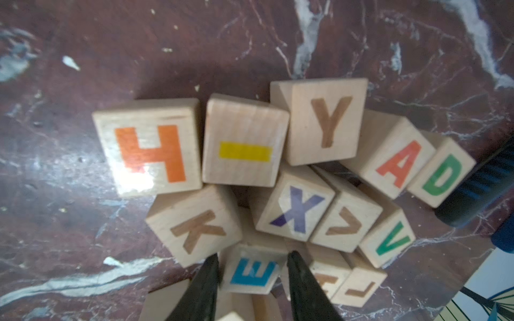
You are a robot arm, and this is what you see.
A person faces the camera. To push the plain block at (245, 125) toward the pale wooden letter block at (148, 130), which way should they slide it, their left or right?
Right.
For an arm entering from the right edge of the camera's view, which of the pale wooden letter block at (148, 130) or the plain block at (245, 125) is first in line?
The plain block.
